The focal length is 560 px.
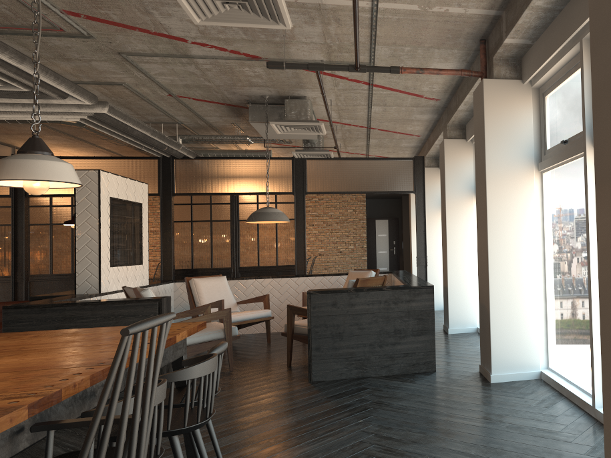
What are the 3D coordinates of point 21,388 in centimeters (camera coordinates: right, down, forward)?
(-86, 51, 218)

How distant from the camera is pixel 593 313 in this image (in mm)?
3376

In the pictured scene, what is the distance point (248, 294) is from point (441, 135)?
3686 millimetres

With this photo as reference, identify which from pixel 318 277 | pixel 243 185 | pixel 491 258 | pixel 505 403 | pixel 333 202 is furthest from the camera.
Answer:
pixel 333 202

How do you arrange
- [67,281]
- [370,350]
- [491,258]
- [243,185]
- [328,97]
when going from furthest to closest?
[67,281] > [243,185] > [328,97] > [370,350] > [491,258]

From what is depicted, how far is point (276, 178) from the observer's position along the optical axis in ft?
31.7

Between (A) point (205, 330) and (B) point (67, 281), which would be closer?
(A) point (205, 330)

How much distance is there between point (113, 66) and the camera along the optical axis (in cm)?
646

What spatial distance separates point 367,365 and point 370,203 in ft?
38.8

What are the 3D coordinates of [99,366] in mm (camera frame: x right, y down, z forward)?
(-735, 522, 2483)

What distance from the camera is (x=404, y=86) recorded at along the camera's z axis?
6.55 metres

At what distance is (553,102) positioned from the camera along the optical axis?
4379 mm

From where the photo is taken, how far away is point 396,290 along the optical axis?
5277 millimetres

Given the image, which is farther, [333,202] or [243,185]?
[333,202]

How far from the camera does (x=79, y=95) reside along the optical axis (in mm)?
6116

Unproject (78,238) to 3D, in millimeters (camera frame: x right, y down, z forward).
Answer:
(-2199, 97, 6772)

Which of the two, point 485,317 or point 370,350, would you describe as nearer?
point 485,317

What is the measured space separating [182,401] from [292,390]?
212 cm

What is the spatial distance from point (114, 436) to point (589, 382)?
293 cm

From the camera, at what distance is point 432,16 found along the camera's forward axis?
449 centimetres

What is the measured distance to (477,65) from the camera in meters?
5.39

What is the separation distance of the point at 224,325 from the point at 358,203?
8513 mm

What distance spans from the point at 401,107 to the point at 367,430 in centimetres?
490
